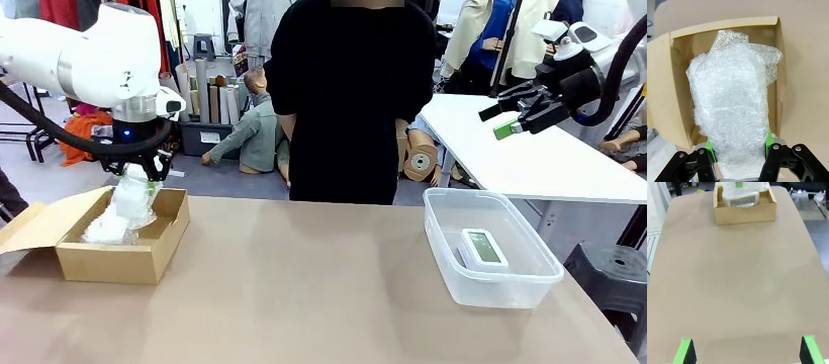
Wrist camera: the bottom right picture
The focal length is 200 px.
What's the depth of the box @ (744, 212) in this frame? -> 29.7 in.
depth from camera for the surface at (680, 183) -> 107.6 in.
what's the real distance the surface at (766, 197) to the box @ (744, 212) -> 8.6 in.
